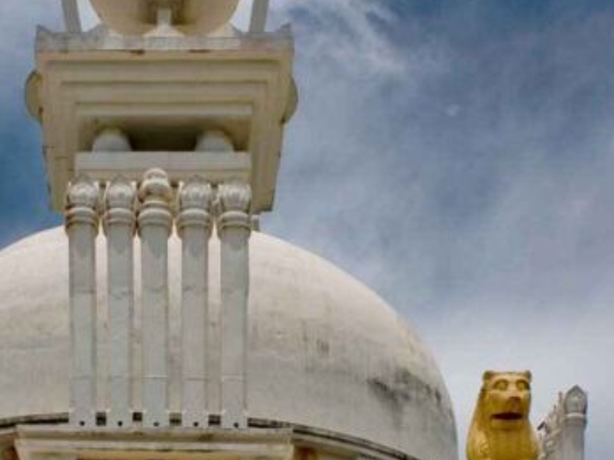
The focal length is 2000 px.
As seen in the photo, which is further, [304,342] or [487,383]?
[304,342]

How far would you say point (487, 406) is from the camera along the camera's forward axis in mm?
20243

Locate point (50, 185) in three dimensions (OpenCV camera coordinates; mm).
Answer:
(-4564, -790, 35418)

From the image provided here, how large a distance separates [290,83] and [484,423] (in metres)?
14.5

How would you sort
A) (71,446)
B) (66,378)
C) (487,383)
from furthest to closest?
(66,378), (71,446), (487,383)

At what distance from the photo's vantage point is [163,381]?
29751 mm

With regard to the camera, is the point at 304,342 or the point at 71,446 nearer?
the point at 71,446

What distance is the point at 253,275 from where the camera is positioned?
37699mm

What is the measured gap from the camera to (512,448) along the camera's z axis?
2010 cm

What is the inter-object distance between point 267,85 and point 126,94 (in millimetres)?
2326

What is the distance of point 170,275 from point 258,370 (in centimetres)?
251

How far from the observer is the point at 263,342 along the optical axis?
3645 centimetres

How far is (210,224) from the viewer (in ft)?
103

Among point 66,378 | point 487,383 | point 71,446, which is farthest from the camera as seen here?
point 66,378

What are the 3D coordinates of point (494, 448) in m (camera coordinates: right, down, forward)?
(1.87, 2.19, 20.08)

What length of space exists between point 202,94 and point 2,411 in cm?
720

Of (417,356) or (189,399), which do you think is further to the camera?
(417,356)

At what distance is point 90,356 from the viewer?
29.6m

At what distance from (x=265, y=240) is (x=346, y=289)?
1899 mm

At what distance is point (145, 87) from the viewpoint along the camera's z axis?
32847mm

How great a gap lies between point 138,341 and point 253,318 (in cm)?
529

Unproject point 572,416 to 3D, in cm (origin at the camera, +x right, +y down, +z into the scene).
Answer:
(376, 266, 2863)

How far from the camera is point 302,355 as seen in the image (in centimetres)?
3677
